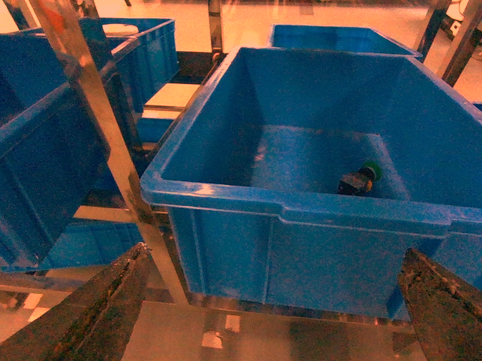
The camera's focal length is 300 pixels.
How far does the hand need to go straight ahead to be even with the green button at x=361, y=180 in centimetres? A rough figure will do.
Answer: 35 centimetres
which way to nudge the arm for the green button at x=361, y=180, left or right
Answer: Right
